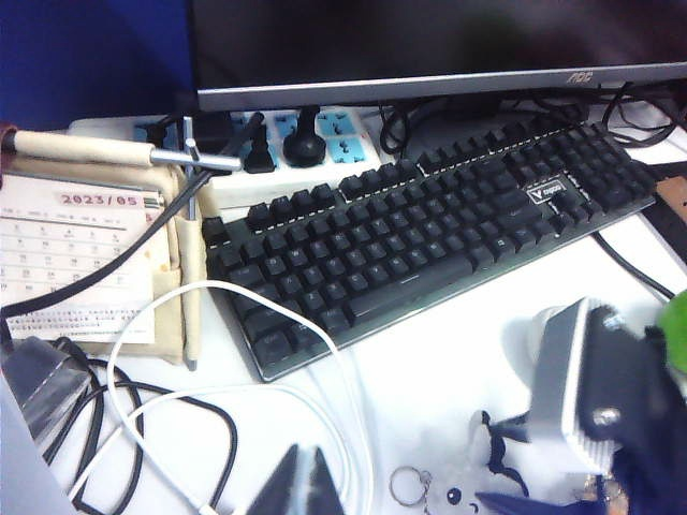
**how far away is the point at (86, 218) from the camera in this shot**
11.1 in

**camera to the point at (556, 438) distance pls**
7.3 in

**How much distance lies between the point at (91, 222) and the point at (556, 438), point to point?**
10.4 in

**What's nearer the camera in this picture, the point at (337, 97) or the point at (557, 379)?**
the point at (557, 379)

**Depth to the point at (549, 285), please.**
17.8 in

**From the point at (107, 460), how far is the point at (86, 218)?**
6.1 in

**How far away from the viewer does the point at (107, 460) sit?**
12.2 in

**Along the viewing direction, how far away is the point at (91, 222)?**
11.1 in

